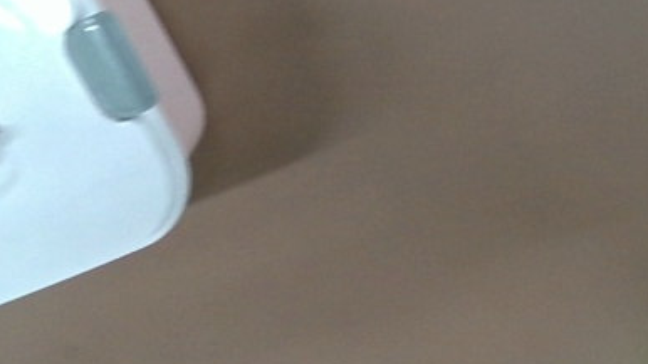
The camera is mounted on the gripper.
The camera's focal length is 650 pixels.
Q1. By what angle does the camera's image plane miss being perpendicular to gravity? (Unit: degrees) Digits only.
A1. 26

